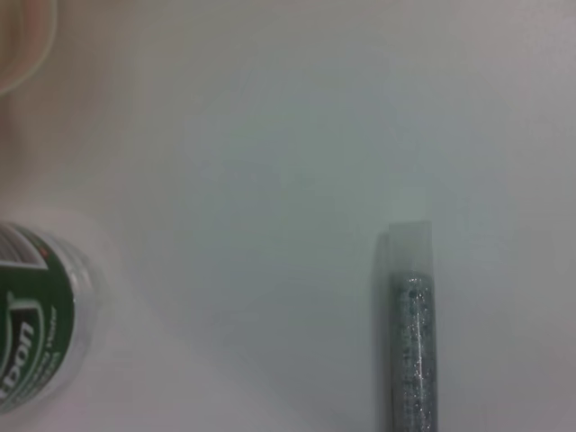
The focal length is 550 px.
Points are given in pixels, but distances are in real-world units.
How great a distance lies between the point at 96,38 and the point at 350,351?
150mm

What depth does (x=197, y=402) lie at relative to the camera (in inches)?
7.50

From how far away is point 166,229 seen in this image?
0.20 metres

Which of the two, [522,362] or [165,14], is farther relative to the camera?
[165,14]

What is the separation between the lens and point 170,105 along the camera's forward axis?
20.6cm

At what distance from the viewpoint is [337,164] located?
0.658ft

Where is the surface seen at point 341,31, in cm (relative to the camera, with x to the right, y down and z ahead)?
(2.2, -7.0, 20.8)

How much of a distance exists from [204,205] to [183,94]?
4.3 centimetres

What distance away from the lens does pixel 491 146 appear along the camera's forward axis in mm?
200

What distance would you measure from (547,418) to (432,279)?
59 millimetres

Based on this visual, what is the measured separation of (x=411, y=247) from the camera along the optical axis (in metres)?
0.20

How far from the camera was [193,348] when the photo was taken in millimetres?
193

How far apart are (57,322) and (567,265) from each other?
168mm

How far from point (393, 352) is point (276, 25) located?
0.13 metres

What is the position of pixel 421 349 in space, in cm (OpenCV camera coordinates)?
(4.7, 4.4, 18.7)

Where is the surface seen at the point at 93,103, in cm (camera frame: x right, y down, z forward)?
(-7.1, -4.3, 20.6)

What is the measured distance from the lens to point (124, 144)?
0.669 ft

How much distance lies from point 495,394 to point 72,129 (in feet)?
0.58

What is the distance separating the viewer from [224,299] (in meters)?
0.20
